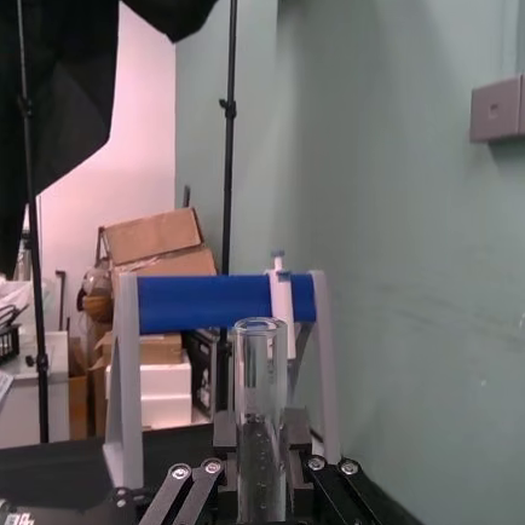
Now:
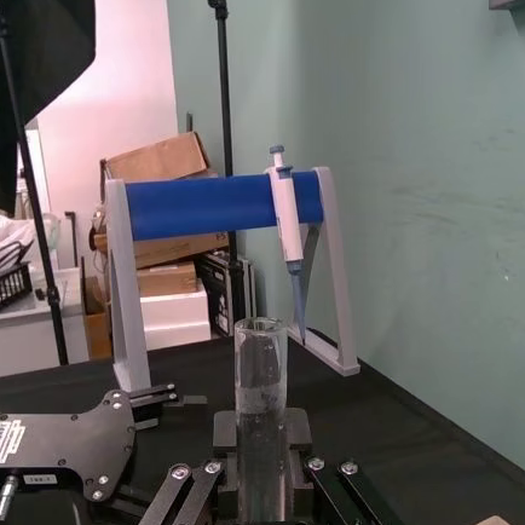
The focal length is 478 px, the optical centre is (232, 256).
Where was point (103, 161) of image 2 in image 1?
[101, 228]
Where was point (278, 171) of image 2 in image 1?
[278, 274]
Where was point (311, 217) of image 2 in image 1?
[305, 316]
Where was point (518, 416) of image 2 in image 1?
[494, 523]
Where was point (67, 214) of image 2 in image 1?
[57, 273]
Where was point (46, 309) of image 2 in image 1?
[33, 375]
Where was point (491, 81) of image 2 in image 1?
[471, 202]
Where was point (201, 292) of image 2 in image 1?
[185, 364]
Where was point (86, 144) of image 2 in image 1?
[84, 208]
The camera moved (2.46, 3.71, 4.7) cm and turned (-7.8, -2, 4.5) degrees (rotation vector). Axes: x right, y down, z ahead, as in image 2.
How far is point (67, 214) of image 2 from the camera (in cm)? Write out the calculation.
Match in image 1: (57, 273)
Lens distortion: small
With the camera's turn undone = (57, 273) rotated by (7.8, 2, -4.5) degrees = (75, 221)
Disparity in x = 75 - 67 = 8 px, too small to triangulate
Depth ≈ 256.2 cm
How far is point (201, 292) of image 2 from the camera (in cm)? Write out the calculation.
Match in image 1: (185, 364)
Lens distortion: small
With the camera's turn undone = (185, 364) rotated by (7.8, 2, -4.5) degrees = (209, 300)
Disparity in x = 209 - 201 = 8 px, too small to triangulate
Depth ≈ 179.9 cm
